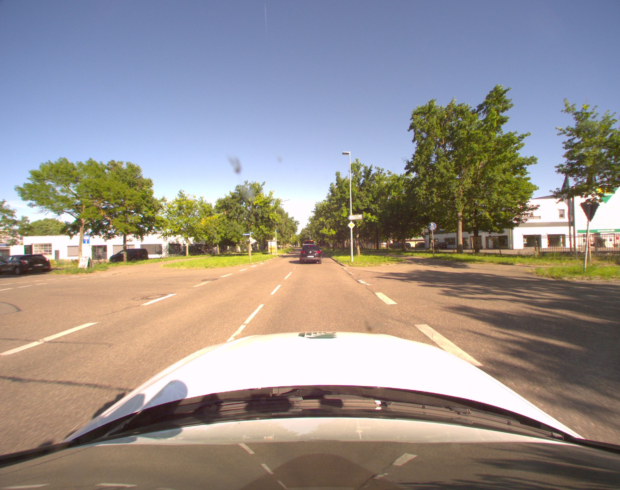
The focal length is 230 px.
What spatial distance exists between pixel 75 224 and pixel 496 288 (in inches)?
1168

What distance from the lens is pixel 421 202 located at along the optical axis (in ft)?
61.1

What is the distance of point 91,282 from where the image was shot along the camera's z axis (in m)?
11.8

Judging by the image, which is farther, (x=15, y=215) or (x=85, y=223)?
(x=15, y=215)

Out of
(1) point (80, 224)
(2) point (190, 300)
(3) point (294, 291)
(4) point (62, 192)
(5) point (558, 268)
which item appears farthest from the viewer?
(1) point (80, 224)

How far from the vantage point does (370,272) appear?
12774mm

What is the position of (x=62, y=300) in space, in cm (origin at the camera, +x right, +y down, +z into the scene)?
(-850, 188, 784)

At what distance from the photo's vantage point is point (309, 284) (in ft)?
29.9

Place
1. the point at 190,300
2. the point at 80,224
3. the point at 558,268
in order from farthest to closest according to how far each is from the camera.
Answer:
the point at 80,224
the point at 558,268
the point at 190,300

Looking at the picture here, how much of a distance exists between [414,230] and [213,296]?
3254 cm

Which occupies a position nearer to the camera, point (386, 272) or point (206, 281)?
point (206, 281)

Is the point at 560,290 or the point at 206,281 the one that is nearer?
the point at 560,290

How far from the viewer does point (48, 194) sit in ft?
52.7

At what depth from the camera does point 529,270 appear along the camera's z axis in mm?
11564

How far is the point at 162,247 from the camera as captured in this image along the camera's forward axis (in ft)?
139

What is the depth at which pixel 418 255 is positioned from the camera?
2239 cm

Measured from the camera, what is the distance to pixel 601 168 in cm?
985

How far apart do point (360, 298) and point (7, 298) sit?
12.8 m

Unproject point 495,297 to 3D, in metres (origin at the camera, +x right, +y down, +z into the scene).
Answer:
(4.84, 1.41, 6.20)

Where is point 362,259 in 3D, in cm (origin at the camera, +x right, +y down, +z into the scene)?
(399, 130, 1917)

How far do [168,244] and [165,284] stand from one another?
39.2 m

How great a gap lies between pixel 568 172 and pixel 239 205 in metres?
27.3

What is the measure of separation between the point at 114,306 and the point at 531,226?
5000cm
